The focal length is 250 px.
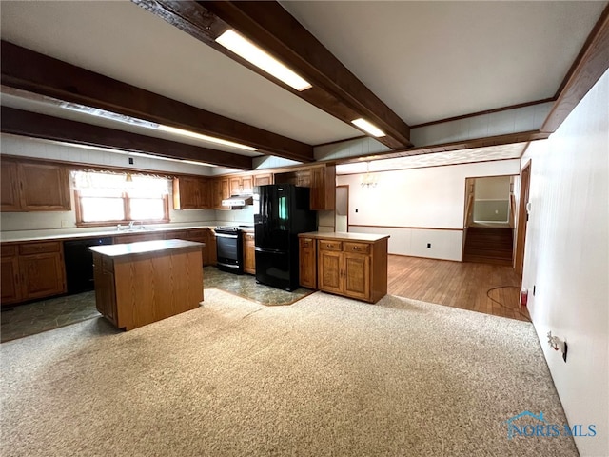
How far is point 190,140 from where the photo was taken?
3791 millimetres

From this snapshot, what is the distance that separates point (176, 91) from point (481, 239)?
828cm

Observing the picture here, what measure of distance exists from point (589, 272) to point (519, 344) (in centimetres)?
139

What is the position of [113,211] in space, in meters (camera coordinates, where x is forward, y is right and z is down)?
(4.90, -3.76, -0.33)

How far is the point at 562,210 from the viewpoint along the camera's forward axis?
6.35ft

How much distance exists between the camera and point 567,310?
68.2 inches

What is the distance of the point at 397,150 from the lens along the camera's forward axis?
3371 mm

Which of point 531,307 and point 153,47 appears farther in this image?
point 531,307

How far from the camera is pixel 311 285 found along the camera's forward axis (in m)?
4.07

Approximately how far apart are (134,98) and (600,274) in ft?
11.1

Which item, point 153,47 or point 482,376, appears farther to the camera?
point 482,376

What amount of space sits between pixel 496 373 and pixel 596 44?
2.21 m

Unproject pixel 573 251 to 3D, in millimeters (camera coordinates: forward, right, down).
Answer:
(1698, 1837, 159)

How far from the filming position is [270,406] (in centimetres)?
171

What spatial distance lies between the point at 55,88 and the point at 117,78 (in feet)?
1.39

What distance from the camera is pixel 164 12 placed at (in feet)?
3.62

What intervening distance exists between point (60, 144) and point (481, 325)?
21.1ft

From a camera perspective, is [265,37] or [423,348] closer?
[265,37]

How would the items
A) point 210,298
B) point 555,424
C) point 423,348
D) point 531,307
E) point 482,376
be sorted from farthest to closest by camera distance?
point 210,298, point 531,307, point 423,348, point 482,376, point 555,424

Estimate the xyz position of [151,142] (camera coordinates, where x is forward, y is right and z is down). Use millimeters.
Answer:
(3523, -2165, -1221)

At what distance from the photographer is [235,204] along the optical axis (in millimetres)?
5316

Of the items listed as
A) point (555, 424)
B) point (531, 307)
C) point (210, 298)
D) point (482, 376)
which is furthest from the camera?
point (210, 298)

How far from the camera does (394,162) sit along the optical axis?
5.55 m
